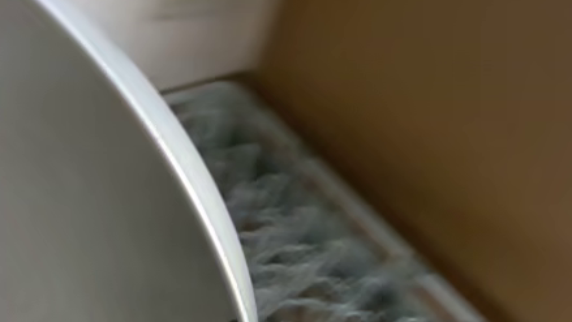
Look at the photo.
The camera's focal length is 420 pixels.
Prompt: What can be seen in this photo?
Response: A large grey curved object with a shiny pale rim, some clear crinkly plastic-looking material, a brown surface and a patch of whitish background.

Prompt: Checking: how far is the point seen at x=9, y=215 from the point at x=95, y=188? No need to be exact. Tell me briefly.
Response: About 4 centimeters apart.

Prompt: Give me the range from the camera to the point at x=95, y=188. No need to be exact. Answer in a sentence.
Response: I'd estimate 10 centimeters.

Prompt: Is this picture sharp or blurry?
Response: Blurry, as if from motion

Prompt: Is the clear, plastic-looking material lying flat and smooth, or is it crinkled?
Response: It looks crinkled and uneven.

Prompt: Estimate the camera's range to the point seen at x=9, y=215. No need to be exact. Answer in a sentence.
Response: I'd estimate 11 centimeters.

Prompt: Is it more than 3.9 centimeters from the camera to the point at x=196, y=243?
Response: Yes

